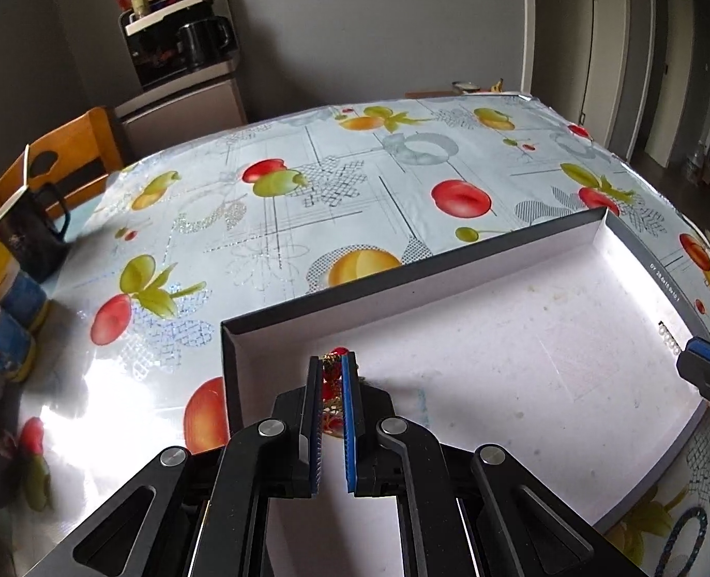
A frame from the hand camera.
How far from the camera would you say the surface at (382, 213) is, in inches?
It's 10.4 in away.

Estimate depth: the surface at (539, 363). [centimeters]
I'd say 16.4 cm.

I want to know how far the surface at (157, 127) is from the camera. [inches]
28.9 in.

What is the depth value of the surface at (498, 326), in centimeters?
Close to 18.3 cm.

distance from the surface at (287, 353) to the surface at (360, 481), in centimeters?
Around 12.8 cm, point to point.

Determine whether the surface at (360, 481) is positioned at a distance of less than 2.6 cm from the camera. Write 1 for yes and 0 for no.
0

